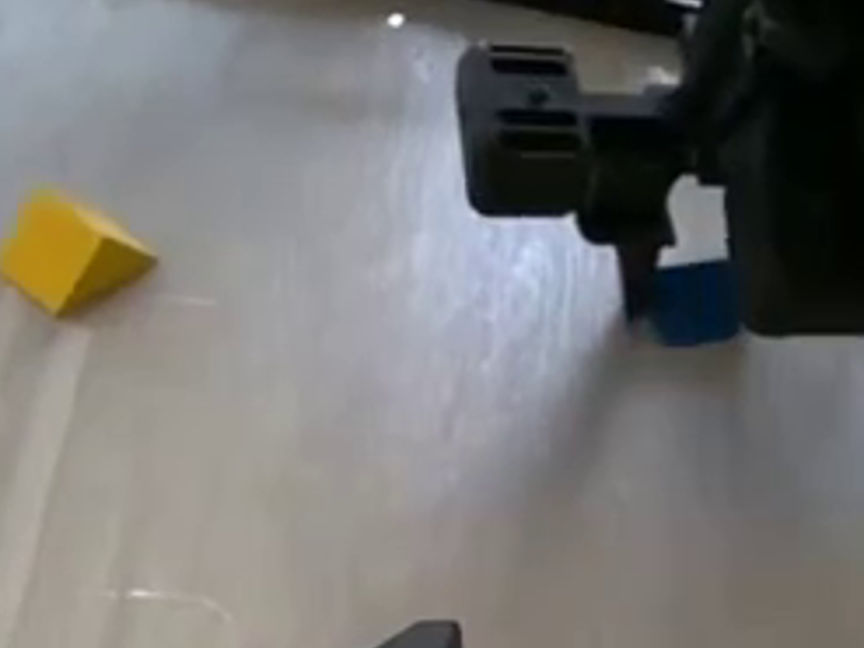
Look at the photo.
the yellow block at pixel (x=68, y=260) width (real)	0.035 metres.
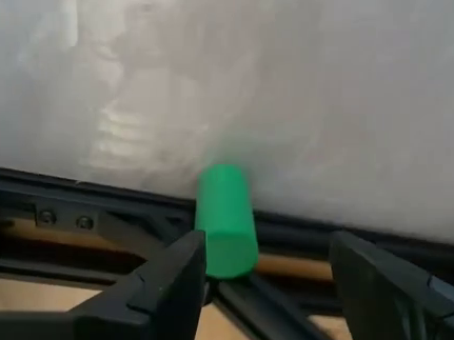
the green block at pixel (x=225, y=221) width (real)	0.028 metres.
